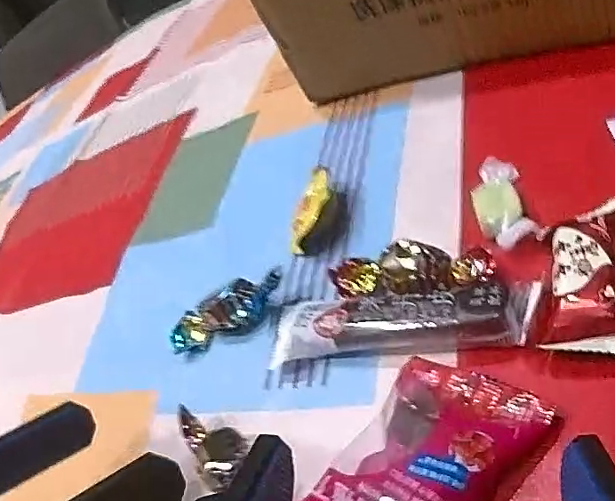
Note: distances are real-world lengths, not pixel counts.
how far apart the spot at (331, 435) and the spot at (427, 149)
about 0.144 metres
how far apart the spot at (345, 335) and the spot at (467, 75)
about 0.173 metres
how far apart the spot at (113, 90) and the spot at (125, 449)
about 0.487 metres
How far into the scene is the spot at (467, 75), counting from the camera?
about 0.284 metres
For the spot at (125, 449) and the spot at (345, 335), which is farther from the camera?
the spot at (125, 449)
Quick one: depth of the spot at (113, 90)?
about 0.607 metres
